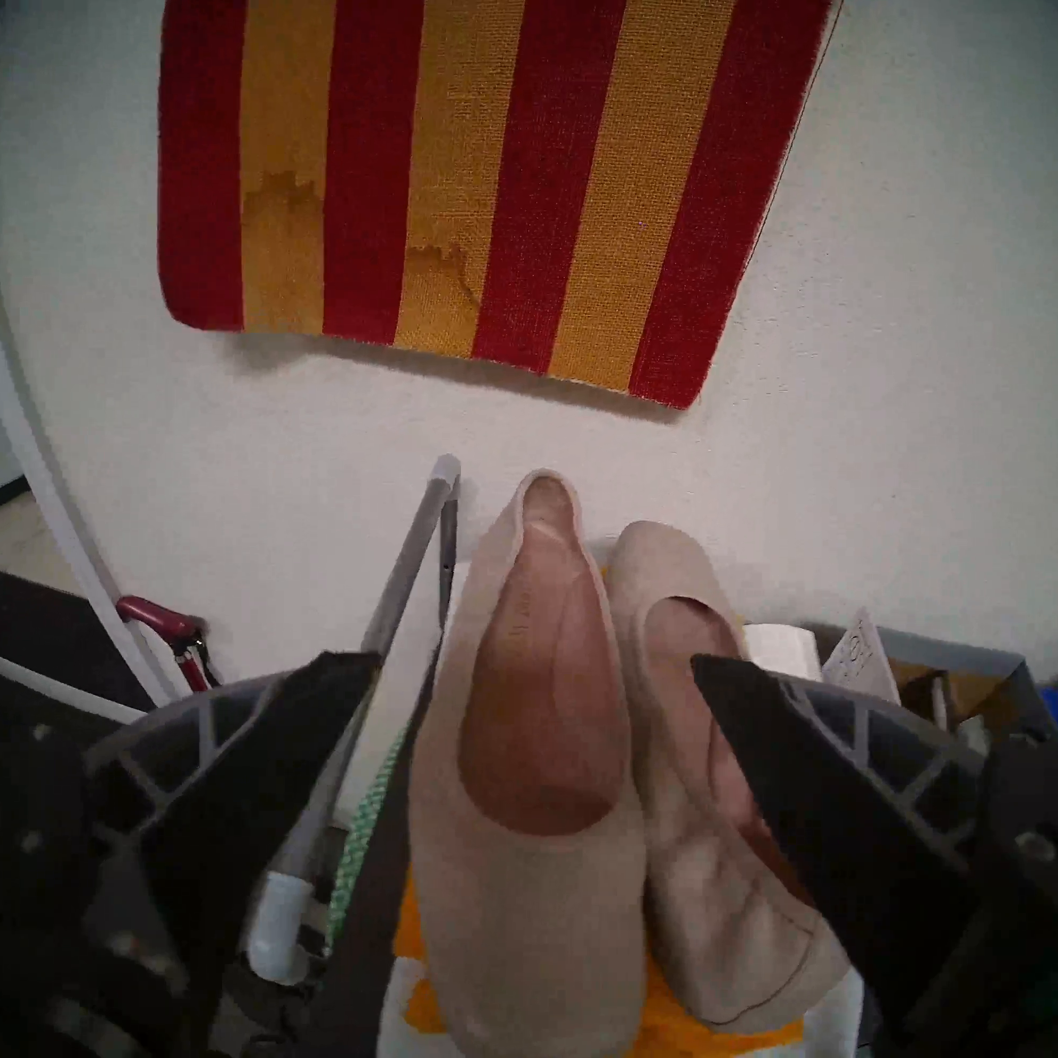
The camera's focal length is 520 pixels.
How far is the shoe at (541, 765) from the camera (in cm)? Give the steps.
True size ≈ 8.2 cm
Opposite edges: (410, 776), (630, 759)
Size in pixels = √((630 − 410)² + (776 − 759)²) = 221 px
Depth = focal length × true size ÷ size in pixels = 520 × 8.2 ÷ 221 = 19.3 cm
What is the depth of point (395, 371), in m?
0.352
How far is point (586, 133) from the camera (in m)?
0.248
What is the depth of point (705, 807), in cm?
17.9
